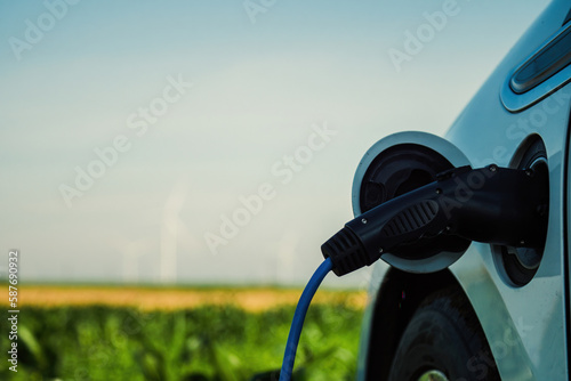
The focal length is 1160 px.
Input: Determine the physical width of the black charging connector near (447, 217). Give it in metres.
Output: 0.057
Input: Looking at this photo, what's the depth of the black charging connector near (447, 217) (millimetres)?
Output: 1047
